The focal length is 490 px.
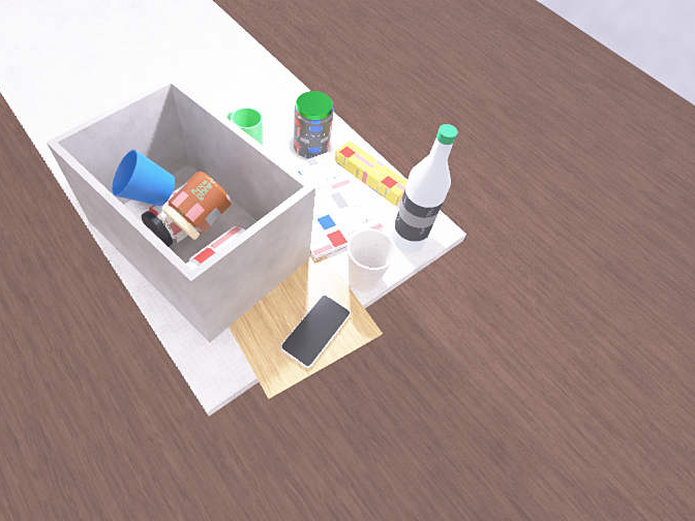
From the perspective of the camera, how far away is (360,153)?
3.692 feet

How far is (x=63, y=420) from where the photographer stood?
1523 mm

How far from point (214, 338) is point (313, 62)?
2.142 m

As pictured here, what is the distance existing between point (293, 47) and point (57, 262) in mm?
1681

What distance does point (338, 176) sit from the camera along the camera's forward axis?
110.8 cm

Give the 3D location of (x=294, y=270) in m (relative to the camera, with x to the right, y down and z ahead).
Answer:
(-0.106, 0.019, 0.973)

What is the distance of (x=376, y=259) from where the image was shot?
975 millimetres

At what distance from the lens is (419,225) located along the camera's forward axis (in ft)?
3.144

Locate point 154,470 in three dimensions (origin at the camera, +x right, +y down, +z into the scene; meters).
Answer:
(-0.589, 0.643, 1.477)

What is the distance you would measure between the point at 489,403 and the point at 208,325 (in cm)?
121.5

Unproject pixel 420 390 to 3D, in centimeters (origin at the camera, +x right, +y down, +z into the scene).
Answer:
(25.4, 45.1, 171.6)

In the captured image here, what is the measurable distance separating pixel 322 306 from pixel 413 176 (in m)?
0.295

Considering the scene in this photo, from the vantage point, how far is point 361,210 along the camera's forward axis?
1061 millimetres

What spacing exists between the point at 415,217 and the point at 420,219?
0.011m

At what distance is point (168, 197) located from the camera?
0.895 m

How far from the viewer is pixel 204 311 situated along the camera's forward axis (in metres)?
0.783

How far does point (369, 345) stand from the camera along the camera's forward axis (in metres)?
1.784

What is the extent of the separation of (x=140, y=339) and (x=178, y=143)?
0.926 metres
